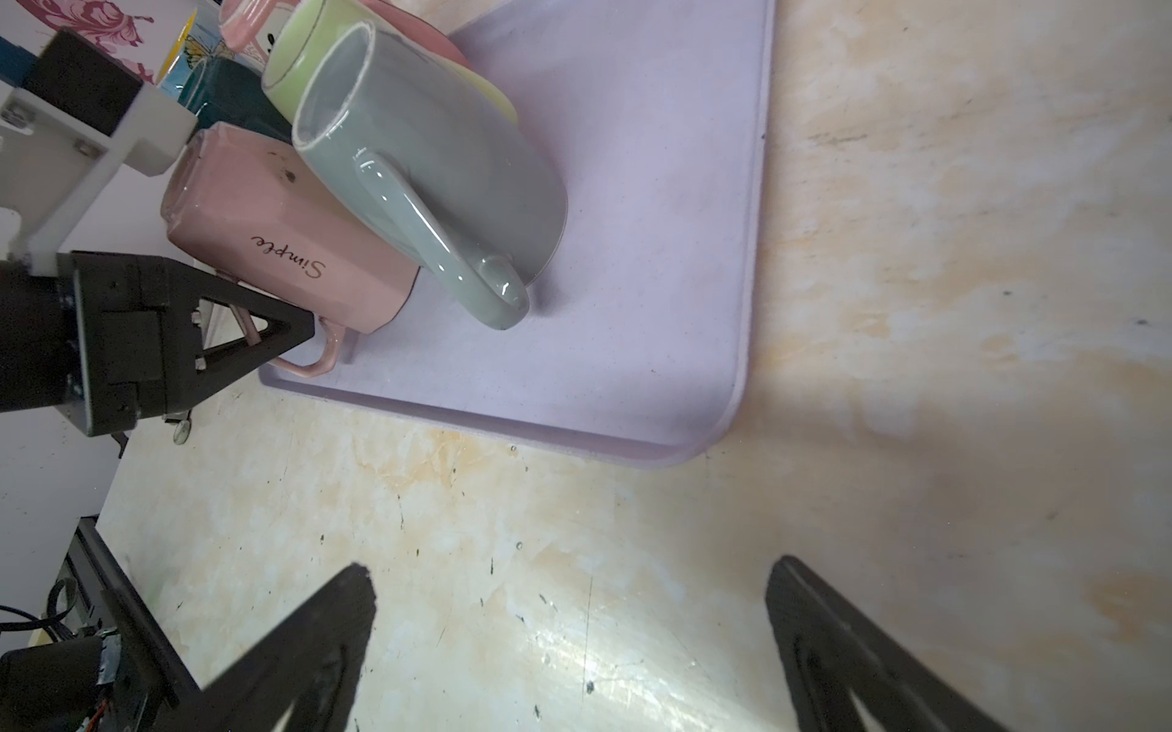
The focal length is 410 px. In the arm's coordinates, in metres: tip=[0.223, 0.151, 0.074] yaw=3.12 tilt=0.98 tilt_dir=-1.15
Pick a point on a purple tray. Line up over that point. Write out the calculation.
Purple tray: pixel (633, 254)
Spot straight below the gripper: (673, 569)
Error right in the picture ≈ -0.005 m
Error up in the picture ≈ 0.121 m
Picture right, in the arm's axes = (cos(yaw), sin(yaw)) = (cos(3.12), sin(3.12)) = (-1.000, 0.022)
Picture up, in the arm's axes = (-sin(yaw), cos(yaw)) = (-0.022, -1.000)
Move = error right * picture right + error up * picture up = -0.005 * (-1.000, 0.022) + 0.121 * (-0.022, -1.000) = (0.002, -0.121) m
Target = tip + move = (0.223, 0.151) + (0.002, -0.121) = (0.225, 0.030) m
Length of the move = sqrt(0.002^2 + (-0.121)^2) = 0.121 m
Already lined up (within 0.02 m)? 0.121 >= 0.02, so no
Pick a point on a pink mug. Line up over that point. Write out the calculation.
Pink mug: pixel (285, 254)
Spot straight below the gripper: (673, 569)
Error right in the picture ≈ -0.174 m
Error up in the picture ≈ 0.138 m
Picture right, in the arm's axes = (cos(yaw), sin(yaw)) = (cos(3.12), sin(3.12)) = (-1.000, 0.022)
Picture up, in the arm's axes = (-sin(yaw), cos(yaw)) = (-0.022, -1.000)
Move = error right * picture right + error up * picture up = -0.174 * (-1.000, 0.022) + 0.138 * (-0.022, -1.000) = (0.171, -0.142) m
Target = tip + move = (0.223, 0.151) + (0.171, -0.142) = (0.394, 0.009) m
Length of the move = sqrt(0.171^2 + (-0.142)^2) = 0.222 m
Already lined up (within 0.02 m)? 0.222 >= 0.02, so no
